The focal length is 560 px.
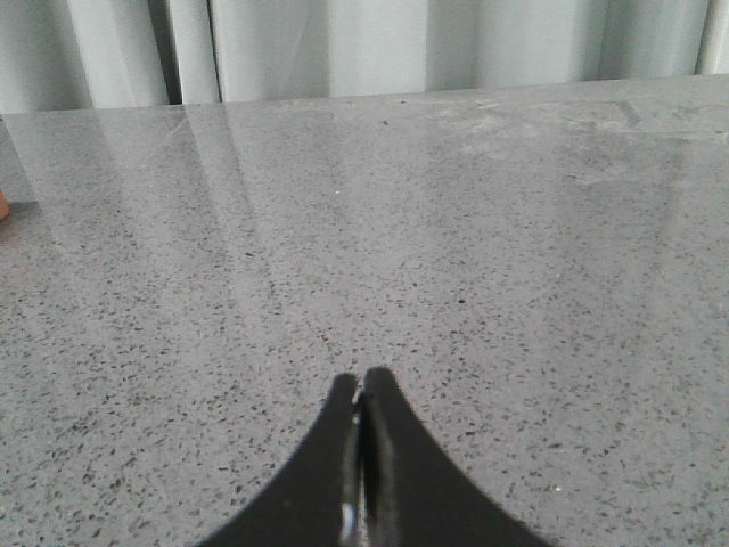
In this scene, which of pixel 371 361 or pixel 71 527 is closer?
pixel 71 527

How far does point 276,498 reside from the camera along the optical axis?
2.77 inches

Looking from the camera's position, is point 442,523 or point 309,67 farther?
point 309,67

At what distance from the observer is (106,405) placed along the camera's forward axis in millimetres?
222

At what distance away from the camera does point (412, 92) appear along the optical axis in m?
0.627

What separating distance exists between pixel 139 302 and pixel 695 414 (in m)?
0.248

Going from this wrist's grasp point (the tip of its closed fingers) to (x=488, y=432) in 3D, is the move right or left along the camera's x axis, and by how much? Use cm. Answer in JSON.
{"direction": "right", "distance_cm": 4.2}

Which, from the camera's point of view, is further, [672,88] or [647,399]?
[672,88]

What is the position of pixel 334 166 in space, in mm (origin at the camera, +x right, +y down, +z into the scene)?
(-21, -73, 439)

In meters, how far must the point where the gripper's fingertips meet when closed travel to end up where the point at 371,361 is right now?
0.118

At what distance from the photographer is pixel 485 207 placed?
35.9 centimetres

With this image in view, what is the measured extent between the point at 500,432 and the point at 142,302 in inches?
7.30

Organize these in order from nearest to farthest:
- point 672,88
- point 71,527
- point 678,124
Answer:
1. point 71,527
2. point 678,124
3. point 672,88

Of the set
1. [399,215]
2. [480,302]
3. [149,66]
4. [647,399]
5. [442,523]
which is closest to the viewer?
[442,523]

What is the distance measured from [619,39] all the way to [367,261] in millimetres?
474

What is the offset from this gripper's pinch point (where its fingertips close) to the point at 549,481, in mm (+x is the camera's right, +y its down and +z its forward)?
(57, 39, 64)

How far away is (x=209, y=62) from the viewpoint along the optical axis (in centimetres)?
61.5

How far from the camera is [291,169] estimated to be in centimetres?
44.0

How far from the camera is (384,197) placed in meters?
0.383

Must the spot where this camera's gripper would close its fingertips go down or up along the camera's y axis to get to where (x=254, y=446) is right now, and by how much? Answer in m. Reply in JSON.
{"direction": "down", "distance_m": 0.034}

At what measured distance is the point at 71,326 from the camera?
0.270m

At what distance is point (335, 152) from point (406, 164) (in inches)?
2.72

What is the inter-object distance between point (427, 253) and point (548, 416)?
12.8cm

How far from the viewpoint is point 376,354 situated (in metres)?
0.239

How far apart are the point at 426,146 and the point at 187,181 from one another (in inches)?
7.66

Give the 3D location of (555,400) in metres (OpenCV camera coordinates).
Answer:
(0.072, 0.052, 0.210)

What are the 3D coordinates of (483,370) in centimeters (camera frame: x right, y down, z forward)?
(5.0, 4.5, 22.6)
